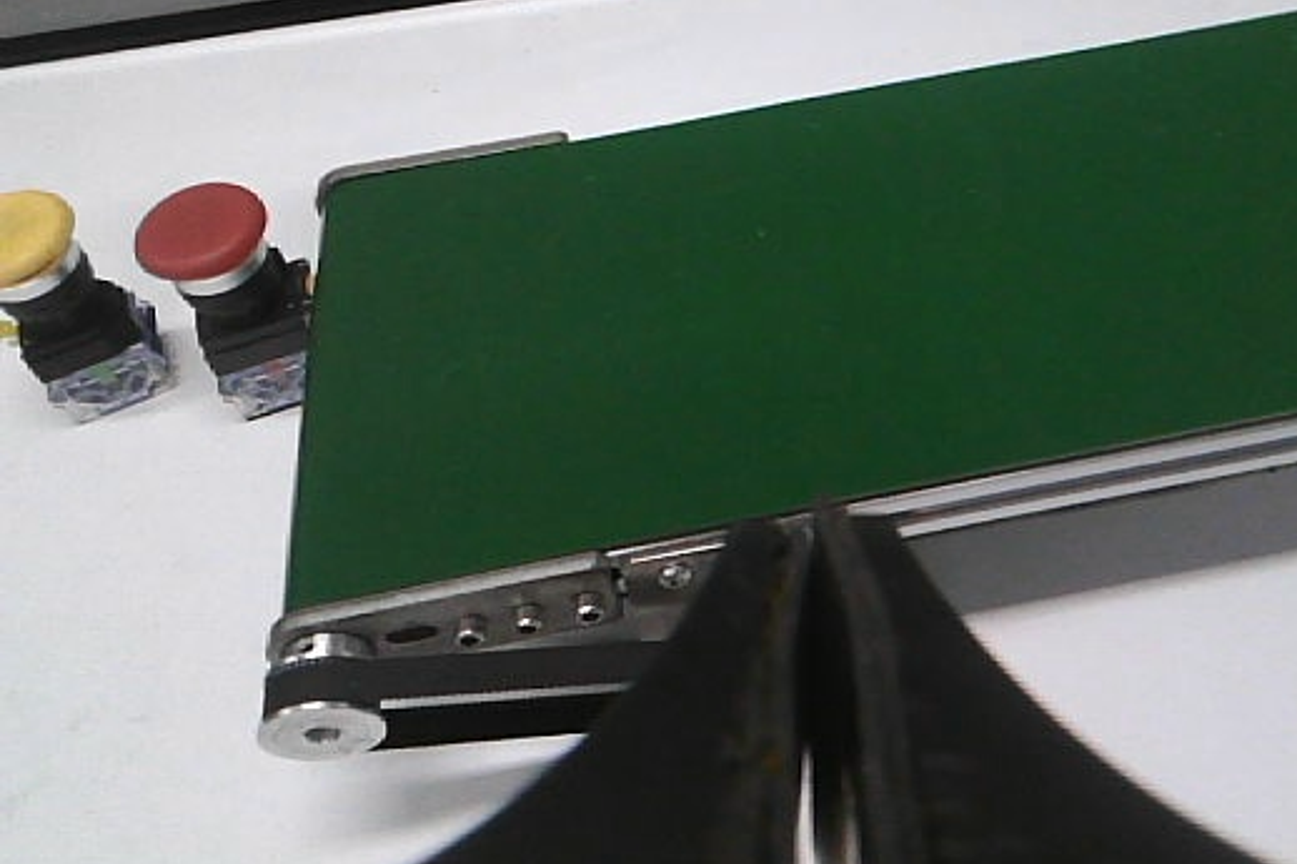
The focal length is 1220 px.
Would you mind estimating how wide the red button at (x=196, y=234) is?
Just about 3.7 cm.

